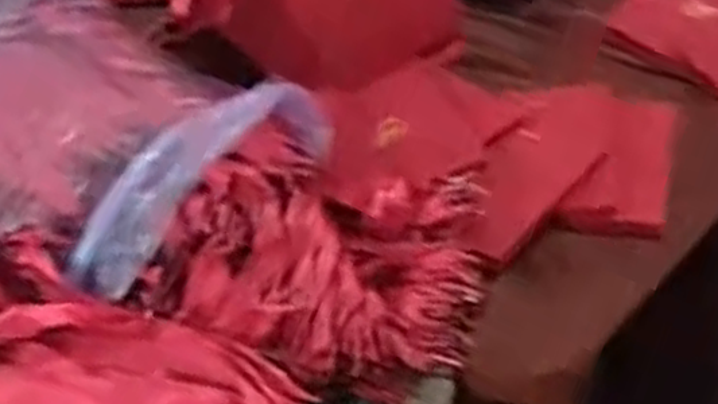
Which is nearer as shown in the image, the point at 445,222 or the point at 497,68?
the point at 445,222

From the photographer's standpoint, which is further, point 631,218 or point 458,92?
point 458,92

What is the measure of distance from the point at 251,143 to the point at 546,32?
0.901ft

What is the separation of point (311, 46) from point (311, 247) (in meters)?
0.219

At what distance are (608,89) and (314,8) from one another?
231mm

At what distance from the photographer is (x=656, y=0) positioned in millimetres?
856

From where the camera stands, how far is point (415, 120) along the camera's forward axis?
2.360ft

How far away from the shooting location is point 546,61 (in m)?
0.770

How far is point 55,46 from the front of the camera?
716 millimetres

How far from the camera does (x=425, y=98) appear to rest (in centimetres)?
73.7

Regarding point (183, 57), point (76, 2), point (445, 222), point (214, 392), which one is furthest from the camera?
point (183, 57)

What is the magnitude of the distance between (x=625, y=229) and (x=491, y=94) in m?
0.149

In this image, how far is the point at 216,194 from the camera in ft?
1.925

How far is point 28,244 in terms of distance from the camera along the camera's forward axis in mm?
570

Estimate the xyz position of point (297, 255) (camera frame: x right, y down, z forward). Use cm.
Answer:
(-3.8, 3.3, 60.2)

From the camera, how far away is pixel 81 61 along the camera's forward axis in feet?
2.379

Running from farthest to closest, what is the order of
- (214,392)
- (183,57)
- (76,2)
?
(183,57) > (76,2) > (214,392)

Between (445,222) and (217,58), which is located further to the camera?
(217,58)

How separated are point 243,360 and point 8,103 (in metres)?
0.280

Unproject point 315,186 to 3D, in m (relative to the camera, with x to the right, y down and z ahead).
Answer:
(-0.028, -0.010, 0.626)

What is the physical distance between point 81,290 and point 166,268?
0.168ft

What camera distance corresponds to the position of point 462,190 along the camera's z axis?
62.2cm

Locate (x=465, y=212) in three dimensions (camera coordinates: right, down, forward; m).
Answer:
(0.066, 0.007, 0.621)
